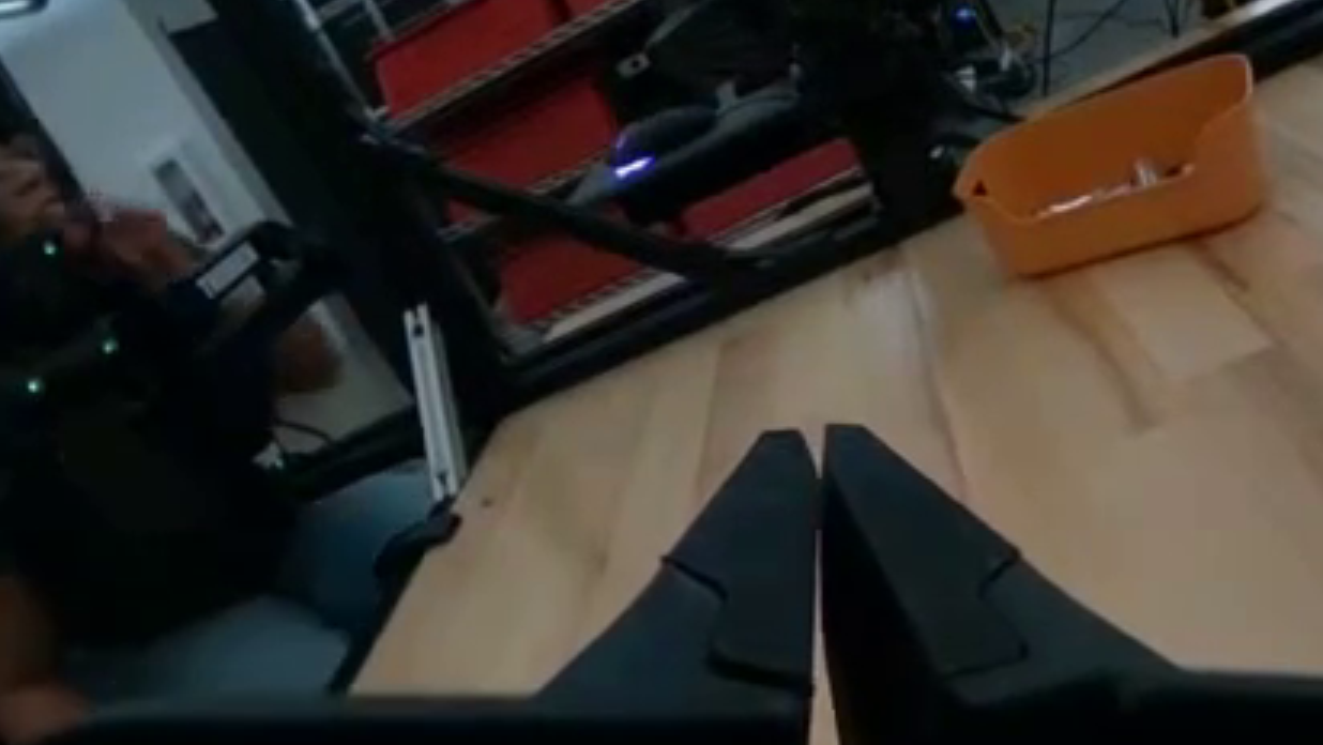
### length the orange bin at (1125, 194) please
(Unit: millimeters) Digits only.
140

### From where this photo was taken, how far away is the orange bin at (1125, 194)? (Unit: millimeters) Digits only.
528

